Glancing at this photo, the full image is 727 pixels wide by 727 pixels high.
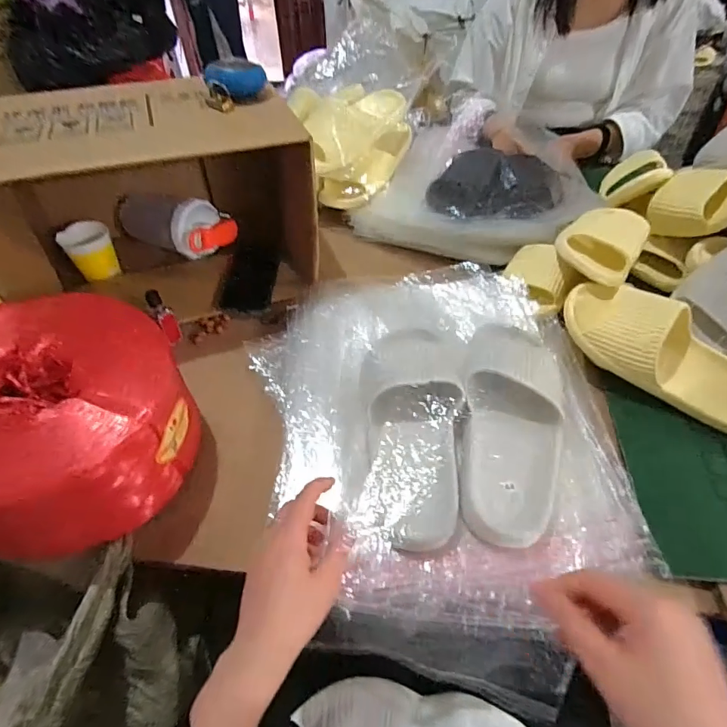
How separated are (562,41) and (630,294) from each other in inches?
28.09

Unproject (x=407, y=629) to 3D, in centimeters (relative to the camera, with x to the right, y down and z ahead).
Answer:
(4.0, 24.2, 40.5)

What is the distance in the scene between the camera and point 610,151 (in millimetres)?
1016

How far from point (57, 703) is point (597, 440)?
57.4cm

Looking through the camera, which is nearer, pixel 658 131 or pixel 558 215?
pixel 558 215

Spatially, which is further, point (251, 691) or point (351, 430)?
point (351, 430)

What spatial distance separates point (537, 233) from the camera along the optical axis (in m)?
0.704

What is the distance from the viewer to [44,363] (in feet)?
1.568

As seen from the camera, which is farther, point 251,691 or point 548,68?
point 548,68

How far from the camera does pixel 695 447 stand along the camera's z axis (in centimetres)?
51.6

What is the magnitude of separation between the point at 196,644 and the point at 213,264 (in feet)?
1.921

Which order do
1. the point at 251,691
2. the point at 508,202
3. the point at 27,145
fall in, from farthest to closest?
1. the point at 508,202
2. the point at 27,145
3. the point at 251,691

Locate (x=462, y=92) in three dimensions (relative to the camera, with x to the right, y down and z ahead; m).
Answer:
(0.241, -0.656, 1.079)

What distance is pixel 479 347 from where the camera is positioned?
23.21 inches

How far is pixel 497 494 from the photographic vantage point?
0.454 metres

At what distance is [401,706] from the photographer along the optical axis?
0.473 m

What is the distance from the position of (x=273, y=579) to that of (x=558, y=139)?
1020 millimetres

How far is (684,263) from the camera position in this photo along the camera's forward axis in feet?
2.166

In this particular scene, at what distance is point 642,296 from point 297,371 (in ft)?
1.463

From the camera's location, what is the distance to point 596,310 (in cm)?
57.8

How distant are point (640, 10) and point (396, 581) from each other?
1.157 meters

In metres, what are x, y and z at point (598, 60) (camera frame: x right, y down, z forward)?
(0.506, -0.653, 0.961)

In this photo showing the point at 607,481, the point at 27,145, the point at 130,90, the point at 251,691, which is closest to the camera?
the point at 251,691
